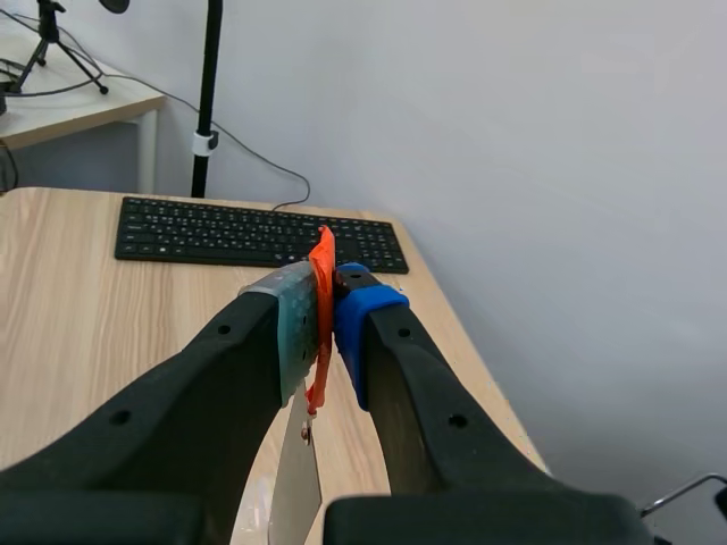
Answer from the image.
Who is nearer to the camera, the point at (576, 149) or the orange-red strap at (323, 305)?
The orange-red strap at (323, 305) is closer to the camera.

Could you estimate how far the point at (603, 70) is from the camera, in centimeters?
59.2 centimeters from the camera.

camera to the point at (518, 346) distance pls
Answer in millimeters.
Approximately 856 millimeters.

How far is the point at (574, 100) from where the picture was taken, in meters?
0.621 meters from the camera.

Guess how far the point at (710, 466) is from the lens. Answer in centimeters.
Roughly 81.5 centimeters.

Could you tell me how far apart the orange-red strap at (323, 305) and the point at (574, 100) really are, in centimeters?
Around 63.2 centimeters.

